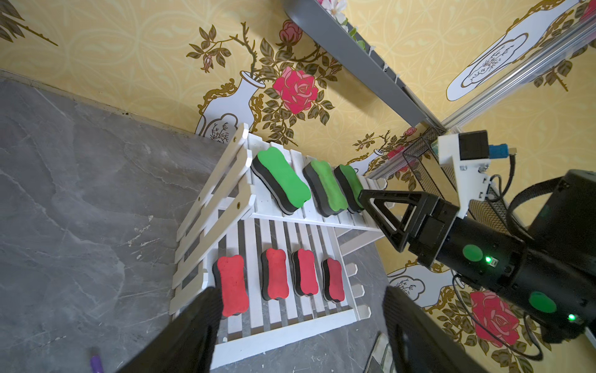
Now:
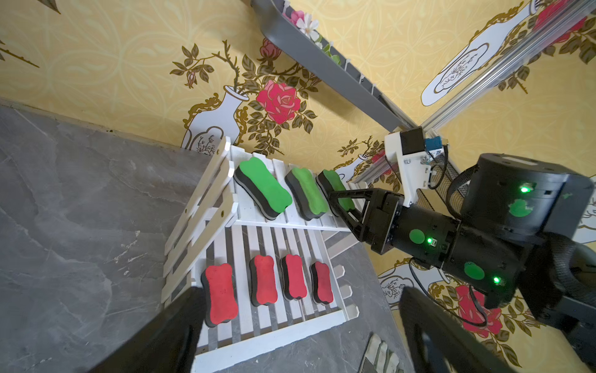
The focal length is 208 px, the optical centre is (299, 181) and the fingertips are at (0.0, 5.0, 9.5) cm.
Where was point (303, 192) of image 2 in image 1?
[322, 187]
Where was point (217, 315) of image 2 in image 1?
[228, 307]
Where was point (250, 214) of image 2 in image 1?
[268, 208]
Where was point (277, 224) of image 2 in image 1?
[294, 220]
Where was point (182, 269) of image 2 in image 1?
[195, 258]
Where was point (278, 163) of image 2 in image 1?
[296, 155]
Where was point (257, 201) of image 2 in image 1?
[274, 193]
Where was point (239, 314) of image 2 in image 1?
[249, 307]
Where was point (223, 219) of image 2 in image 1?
[239, 211]
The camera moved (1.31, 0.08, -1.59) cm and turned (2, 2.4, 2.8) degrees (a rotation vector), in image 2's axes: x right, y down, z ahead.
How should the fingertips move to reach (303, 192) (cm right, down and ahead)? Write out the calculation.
Same point in image 1: (322, 187)
Lens distortion: small
Without the rotation = (322, 187) rotated by (-2, -2.4, -2.8) degrees = (314, 193)
Shift in x = 314 - 303 = 11 px
Pixels from centre = 314 - 299 = 15 px
Depth = (focal length × move right - pixels from centre × move ahead) / shift = (208 × 1.31 - 15 × (-1.59)) / 11 = (272.48 - (-23.85)) / 11 = 296.33 / 11 = 26.9 cm
Right of the camera = (x - centre x) × depth / focal length = (303 - 299) × 26.9 / 208 = 0.5 cm
Down from the camera = (y - centre y) × depth / focal length = (192 - 181) × 26.9 / 208 = 1.4 cm
From the fingertips = (right, down, depth) - fingertips = (0.5, 1.4, 26.9) - (0.0, 5.0, 9.5) = (0.5, -3.6, 17.4) cm
Between the fingers? no
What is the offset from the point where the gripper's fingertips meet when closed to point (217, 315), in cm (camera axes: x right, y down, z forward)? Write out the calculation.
Same point in image 1: (228, 307)
Lens distortion: small
Without the rotation = (228, 307) rotated by (-2, -2.4, -2.8) degrees = (223, 323)
Shift in y = 323 - 315 = 8 px, too small to triangulate
Depth ≈ 26.6 cm
Right of the camera ≈ -10.5 cm
Down from the camera ≈ 16.1 cm
From the fingertips = (right, down, depth) - fingertips = (-10.5, 16.1, 26.6) - (0.0, 5.0, 9.5) = (-10.5, 11.1, 17.1) cm
Between the fingers? no
